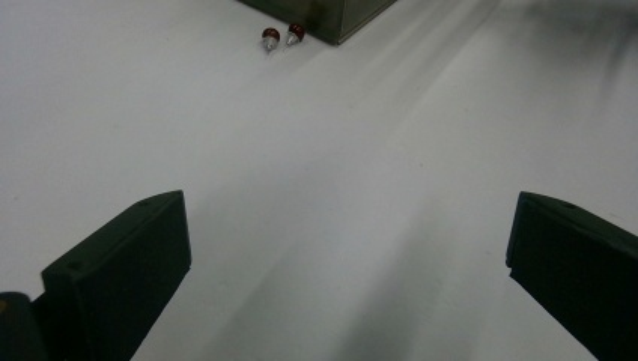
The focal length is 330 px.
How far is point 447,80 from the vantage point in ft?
0.681

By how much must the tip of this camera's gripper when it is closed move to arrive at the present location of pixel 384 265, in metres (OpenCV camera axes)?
(0.018, 0.028, 0.022)

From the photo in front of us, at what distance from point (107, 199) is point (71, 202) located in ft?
0.048

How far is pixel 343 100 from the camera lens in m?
0.190

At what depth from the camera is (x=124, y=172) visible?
0.152 metres

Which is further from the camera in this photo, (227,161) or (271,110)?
(271,110)

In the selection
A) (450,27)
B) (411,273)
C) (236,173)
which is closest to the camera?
(411,273)

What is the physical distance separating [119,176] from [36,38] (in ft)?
0.424

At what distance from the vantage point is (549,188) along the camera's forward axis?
6.50 inches

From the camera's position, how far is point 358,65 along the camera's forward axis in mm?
209

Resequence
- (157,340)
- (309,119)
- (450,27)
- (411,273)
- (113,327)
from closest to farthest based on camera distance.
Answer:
(113,327)
(157,340)
(411,273)
(309,119)
(450,27)

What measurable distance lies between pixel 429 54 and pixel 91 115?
20.8 cm

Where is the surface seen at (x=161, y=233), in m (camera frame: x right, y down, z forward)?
(-0.037, 0.012, 0.075)

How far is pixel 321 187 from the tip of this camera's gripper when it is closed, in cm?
4.3

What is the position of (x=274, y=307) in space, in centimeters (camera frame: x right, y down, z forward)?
(-1.7, 4.8, 12.3)

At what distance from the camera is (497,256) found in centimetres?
14.2

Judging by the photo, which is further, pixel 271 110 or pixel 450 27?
pixel 450 27

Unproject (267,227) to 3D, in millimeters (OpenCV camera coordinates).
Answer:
(-23, 20, 142)

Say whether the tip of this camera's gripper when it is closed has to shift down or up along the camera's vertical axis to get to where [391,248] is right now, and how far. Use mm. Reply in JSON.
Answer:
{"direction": "down", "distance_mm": 22}

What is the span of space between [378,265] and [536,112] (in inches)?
5.75

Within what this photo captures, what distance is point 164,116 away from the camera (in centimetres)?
17.3

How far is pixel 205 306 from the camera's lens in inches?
4.80

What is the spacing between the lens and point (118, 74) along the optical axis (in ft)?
0.617

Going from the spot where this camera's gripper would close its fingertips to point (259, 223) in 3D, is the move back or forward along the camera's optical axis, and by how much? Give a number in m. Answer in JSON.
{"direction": "forward", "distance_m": 0.029}

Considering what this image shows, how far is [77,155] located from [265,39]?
122 millimetres

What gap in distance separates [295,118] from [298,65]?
1.79 inches

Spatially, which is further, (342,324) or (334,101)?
(334,101)
